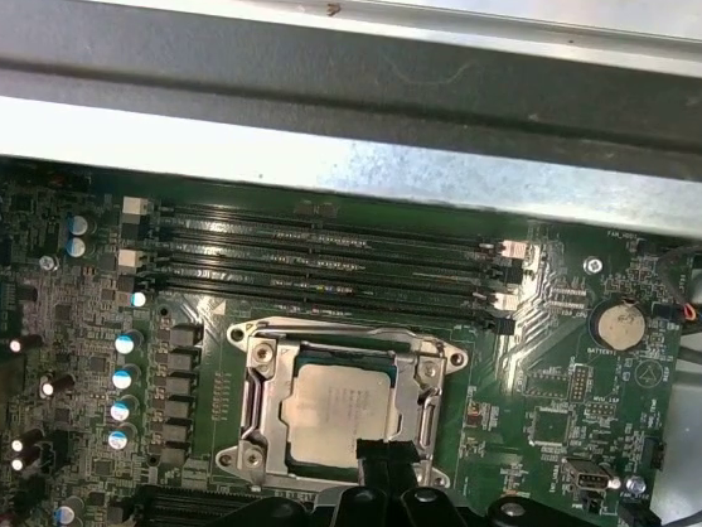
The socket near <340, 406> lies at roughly 20.9 centimetres from the camera.
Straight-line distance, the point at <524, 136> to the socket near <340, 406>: 16.8 centimetres.
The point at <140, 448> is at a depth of 21.9 centimetres.
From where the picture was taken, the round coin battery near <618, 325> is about 20.8 centimetres away.
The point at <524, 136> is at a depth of 6.0 centimetres.
